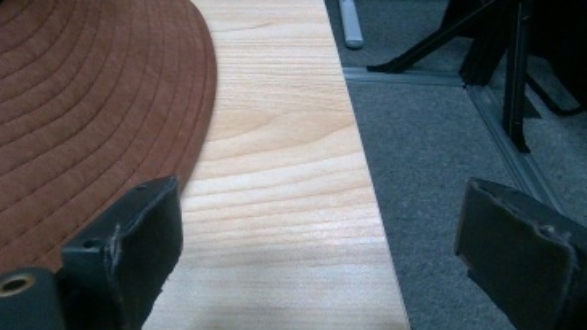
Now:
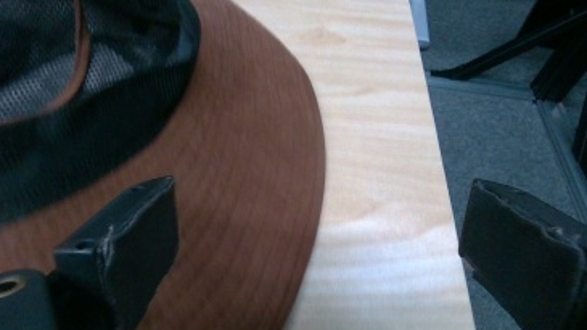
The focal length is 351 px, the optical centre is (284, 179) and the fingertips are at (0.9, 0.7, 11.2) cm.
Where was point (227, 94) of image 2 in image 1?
[93, 14]
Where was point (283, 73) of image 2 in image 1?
[169, 4]
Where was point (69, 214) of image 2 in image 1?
out of view
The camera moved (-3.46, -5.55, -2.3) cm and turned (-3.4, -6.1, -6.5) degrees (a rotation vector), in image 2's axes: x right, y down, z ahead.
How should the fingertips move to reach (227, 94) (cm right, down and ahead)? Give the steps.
Match in image 1: (93, 14)
Lens distortion: small
Without the rotation = (93, 14) rotated by (3.4, 6.1, 6.5) degrees = (154, -22)
Parallax in y = -22 - 94 = -116 px
Pixels from centre = -22 - 179 = -201 px
Depth = (focal length * move down - pixels from centre * move ahead) / parallax = (351 * (-5.55) - (-201) * (-2.3)) / (-116) = (-1948.05 - 462.3) / (-116) = -2410.35 / (-116) = 20.8 cm
Right of the camera = (x - centre x) * depth / focal length = (227 - 284) * 20.8 / 351 = -3.4 cm
Down from the camera = (y - centre y) * depth / focal length = (94 - 179) * 20.8 / 351 = -5.0 cm
From the fingertips = (right, down, depth) - fingertips = (-3.4, -5.0, 20.8) - (0.9, 0.7, 11.2) = (-4.3, -5.7, 9.6) cm
Between the fingers? no
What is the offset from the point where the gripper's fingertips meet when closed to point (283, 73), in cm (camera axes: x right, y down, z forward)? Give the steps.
Match in image 1: (169, 4)
Lens distortion: small
Without the rotation = (169, 4) rotated by (3.4, 6.1, 6.5) degrees = (228, -28)
Parallax in y = -28 - 73 = -101 px
Pixels from centre = -28 - 179 = -207 px
Depth = (focal length * move down - pixels from centre * move ahead) / parallax = (351 * (-5.55) - (-207) * (-2.3)) / (-101) = (-1948.05 - 476.1) / (-101) = -2424.15 / (-101) = 24.0 cm
Right of the camera = (x - centre x) * depth / focal length = (283 - 284) * 24.0 / 351 = -0.1 cm
Down from the camera = (y - centre y) * depth / focal length = (73 - 179) * 24.0 / 351 = -7.2 cm
From the fingertips = (right, down, depth) - fingertips = (-0.1, -7.2, 24.0) - (0.9, 0.7, 11.2) = (-1.0, -7.9, 12.8) cm
Between the fingers? no
